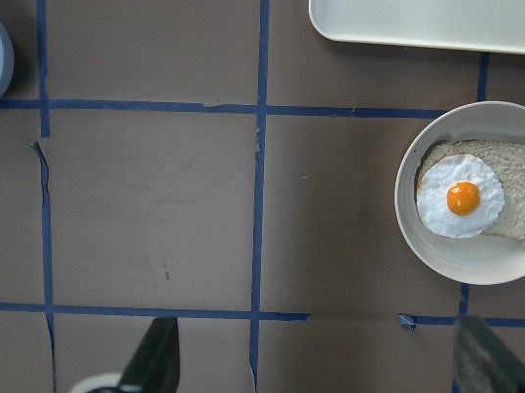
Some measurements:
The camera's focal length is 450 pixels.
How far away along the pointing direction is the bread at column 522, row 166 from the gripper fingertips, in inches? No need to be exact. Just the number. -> 13
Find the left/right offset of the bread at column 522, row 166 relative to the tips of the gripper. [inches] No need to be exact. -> 10 right
